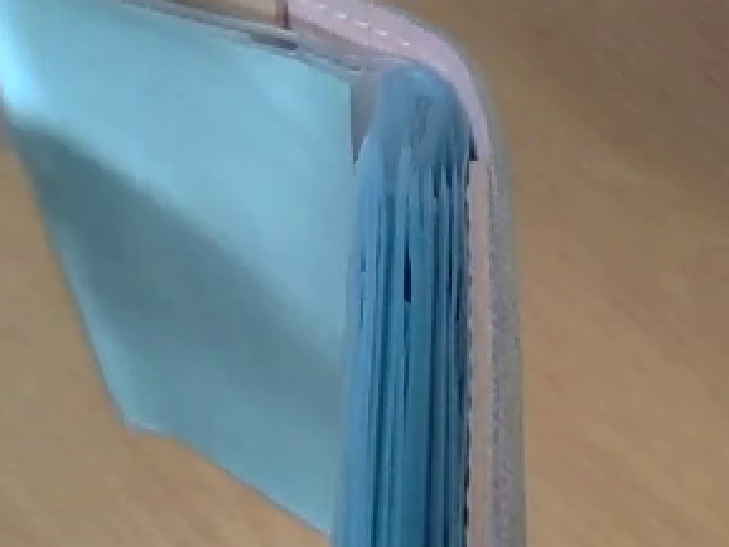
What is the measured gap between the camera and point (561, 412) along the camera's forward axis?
0.388 meters

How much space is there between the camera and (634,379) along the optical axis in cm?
38.4

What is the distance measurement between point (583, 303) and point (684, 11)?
5.35 inches

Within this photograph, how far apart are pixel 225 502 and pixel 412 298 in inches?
13.88

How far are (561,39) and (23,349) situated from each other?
0.280 m

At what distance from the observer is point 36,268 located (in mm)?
473

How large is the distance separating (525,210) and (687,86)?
8.5 centimetres

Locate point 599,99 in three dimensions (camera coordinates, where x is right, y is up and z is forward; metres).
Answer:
(0.100, 0.074, 0.424)

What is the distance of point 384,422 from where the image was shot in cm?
7.4

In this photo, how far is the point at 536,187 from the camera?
1.376 feet

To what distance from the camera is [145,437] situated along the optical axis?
432 millimetres

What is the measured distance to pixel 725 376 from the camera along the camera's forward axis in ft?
1.232

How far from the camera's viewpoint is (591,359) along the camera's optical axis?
1.284 feet

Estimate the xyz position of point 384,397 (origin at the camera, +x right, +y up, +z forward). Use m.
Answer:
(0.002, -0.009, 0.075)

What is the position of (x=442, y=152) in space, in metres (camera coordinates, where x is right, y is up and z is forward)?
(0.007, 0.011, 0.088)

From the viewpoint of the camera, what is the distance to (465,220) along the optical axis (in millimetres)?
84
